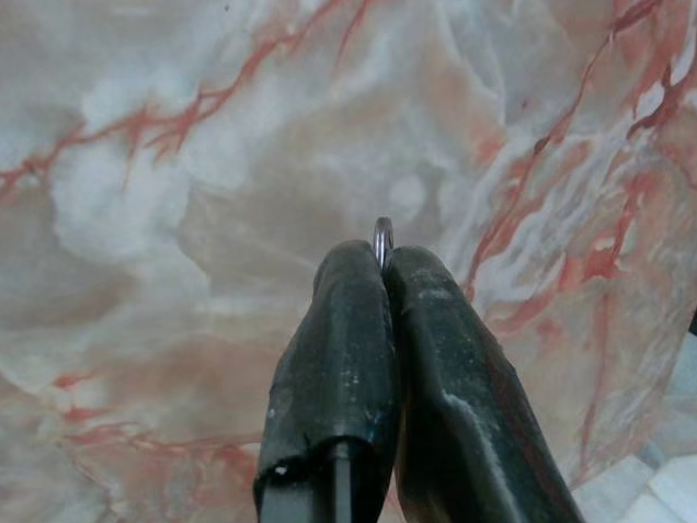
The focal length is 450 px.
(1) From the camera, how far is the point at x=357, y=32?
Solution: ~21.0 cm
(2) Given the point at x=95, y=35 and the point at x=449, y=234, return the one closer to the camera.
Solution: The point at x=95, y=35
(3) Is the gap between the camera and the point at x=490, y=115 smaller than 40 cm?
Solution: Yes
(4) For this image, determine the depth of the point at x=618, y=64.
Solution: ~29.0 cm
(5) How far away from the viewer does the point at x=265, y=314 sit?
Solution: ~25.9 cm
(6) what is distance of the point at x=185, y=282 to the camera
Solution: ~23.0 cm
